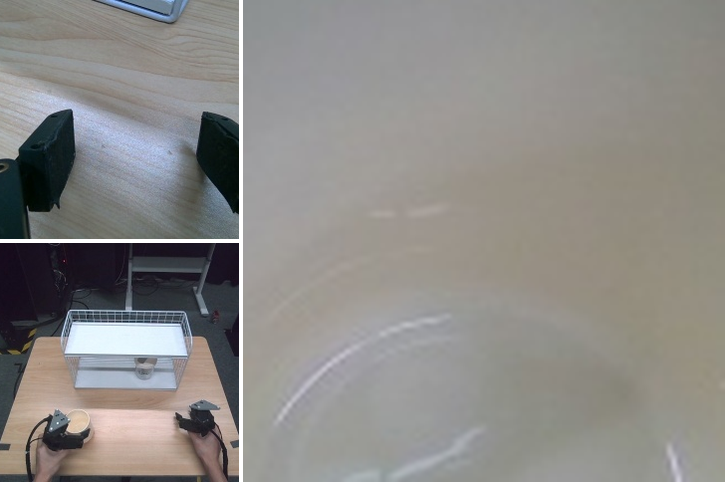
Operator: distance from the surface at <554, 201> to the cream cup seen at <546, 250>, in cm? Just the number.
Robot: 0.9
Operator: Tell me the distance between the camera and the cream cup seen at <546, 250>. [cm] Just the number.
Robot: 12.7
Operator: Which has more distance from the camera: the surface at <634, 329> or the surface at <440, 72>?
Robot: surface at <634, 329>
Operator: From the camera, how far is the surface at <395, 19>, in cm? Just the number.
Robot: 9.7
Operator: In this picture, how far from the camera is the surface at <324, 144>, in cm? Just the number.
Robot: 10.4
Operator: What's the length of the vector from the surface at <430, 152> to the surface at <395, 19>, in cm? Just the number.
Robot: 2.0
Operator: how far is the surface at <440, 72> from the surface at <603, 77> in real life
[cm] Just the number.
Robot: 1.8
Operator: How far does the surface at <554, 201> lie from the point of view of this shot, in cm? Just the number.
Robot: 12.0
